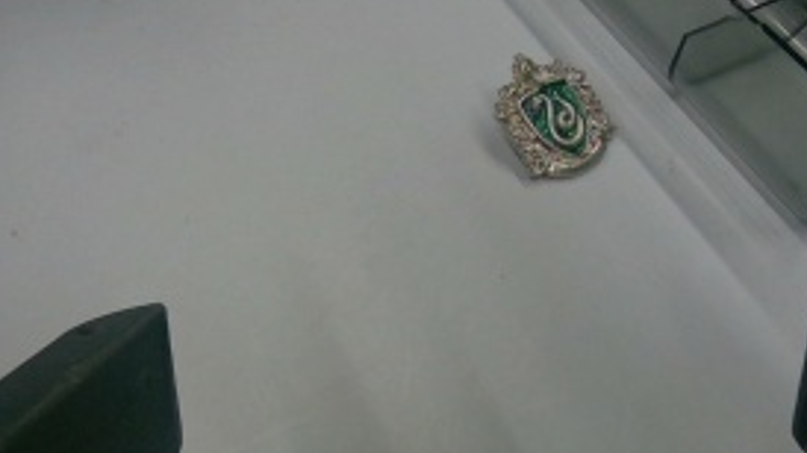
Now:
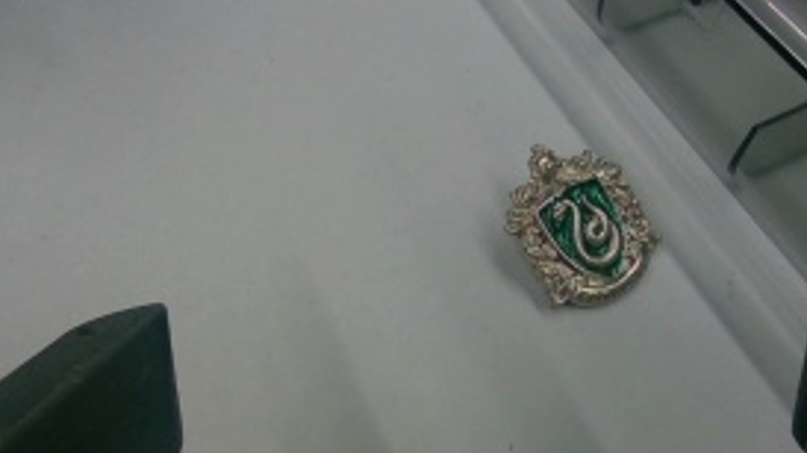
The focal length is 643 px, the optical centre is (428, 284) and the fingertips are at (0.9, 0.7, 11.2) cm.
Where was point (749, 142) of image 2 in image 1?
[682, 49]
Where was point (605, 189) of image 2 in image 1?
[572, 89]
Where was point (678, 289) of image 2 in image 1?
[630, 166]
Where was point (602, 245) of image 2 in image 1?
[570, 130]
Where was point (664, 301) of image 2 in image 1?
[619, 175]
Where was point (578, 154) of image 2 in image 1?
[550, 62]
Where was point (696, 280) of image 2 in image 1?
[644, 159]
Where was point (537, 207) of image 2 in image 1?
[519, 100]
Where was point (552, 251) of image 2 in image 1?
[531, 133]
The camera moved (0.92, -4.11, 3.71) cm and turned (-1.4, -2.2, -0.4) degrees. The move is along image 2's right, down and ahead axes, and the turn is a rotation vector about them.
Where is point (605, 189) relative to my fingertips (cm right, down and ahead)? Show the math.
Match in image 1: (572, 89)
Lens distortion: small
Without the rotation = (572, 89) rotated by (1.4, 2.2, 0.4) degrees = (601, 71)
Disparity in y = 71 − 189 = -118 px
Pixels from centre = 71 − 284 = -213 px
Depth = (focal length × move down − pixels from centre × move ahead) / disparity = (643 × (-4.11) − (-213) × 3.71) / (-118) = (-2642.73 − (-790.23)) / (-118) = -1852.5 / (-118) = 15.7 cm
Right of the camera = (x − centre x) × depth / focal length = (605 − 428) × 15.7 / 643 = 4.3 cm
Down from the camera = (y − centre y) × depth / focal length = (189 − 284) × 15.7 / 643 = -2.3 cm
From the fingertips = (right, down, depth) − fingertips = (4.3, -2.3, 15.7) − (0.9, 0.7, 11.2) = (3.4, -3.0, 4.5) cm
Is that point where the fingertips would close? no
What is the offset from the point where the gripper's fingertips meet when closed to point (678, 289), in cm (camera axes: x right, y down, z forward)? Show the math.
Match in image 1: (630, 166)
Lens distortion: small
Without the rotation = (630, 166) rotated by (1.4, 2.2, 0.4) degrees = (659, 150)
Disparity in y = 150 − 289 = -139 px
Pixels from centre = 150 − 284 = -134 px
Depth = (focal length × move down − pixels from centre × move ahead) / disparity = (643 × (-4.11) − (-134) × 3.71) / (-139) = (-2642.73 − (-497.14)) / (-139) = -2145.59 / (-139) = 15.4 cm
Right of the camera = (x − centre x) × depth / focal length = (678 − 428) × 15.4 / 643 = 6.0 cm
Down from the camera = (y − centre y) × depth / focal length = (289 − 284) × 15.4 / 643 = 0.1 cm
From the fingertips = (right, down, depth) − fingertips = (6.0, 0.1, 15.4) − (0.9, 0.7, 11.2) = (5.1, -0.6, 4.2) cm
Is that point where the fingertips would close? no
